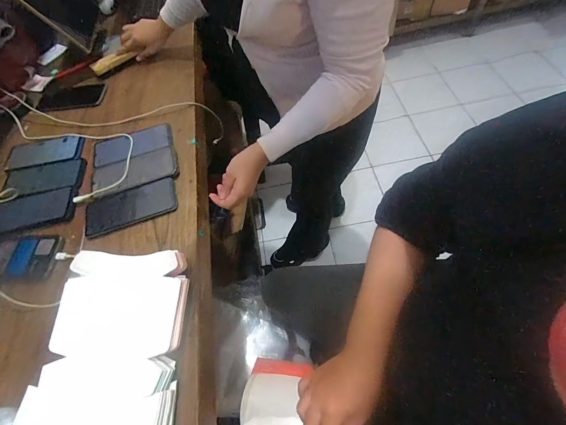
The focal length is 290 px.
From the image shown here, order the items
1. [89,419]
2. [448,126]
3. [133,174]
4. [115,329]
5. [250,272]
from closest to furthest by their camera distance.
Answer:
[89,419] < [115,329] < [133,174] < [250,272] < [448,126]

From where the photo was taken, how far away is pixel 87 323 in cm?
41.3

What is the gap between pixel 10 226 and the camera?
504mm

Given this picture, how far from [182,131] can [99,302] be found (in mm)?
354

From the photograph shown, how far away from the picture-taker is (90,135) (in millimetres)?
621

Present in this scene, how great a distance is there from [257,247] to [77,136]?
77.8cm

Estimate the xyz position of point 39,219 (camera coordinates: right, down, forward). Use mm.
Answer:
(-429, 13, 513)

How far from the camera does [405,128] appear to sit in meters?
1.490

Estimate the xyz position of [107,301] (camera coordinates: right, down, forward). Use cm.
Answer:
(-25.5, 13.0, 42.5)

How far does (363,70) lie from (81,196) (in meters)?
0.532

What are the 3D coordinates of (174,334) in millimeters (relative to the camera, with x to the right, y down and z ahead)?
(-144, 162, 388)

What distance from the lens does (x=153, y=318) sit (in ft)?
1.333

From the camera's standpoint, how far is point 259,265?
48.01 inches

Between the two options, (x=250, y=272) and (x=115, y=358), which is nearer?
(x=115, y=358)

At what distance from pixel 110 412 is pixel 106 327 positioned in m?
0.106

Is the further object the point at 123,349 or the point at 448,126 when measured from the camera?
the point at 448,126

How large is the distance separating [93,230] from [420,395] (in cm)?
55.1

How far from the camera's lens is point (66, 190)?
1.789 feet

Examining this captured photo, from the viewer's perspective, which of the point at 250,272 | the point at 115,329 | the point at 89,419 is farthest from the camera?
the point at 250,272

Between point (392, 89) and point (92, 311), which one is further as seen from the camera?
point (392, 89)

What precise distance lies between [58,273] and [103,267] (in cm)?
10.4

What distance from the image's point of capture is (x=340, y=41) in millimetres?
407

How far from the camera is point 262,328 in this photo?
32.01 inches
